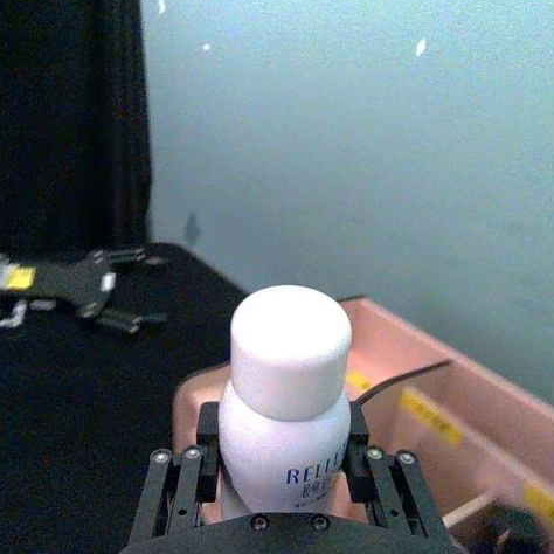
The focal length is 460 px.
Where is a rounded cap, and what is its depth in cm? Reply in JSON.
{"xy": [291, 334], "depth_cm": 11.9}
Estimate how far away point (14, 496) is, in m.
0.362
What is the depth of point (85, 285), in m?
0.425
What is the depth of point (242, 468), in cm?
13.3
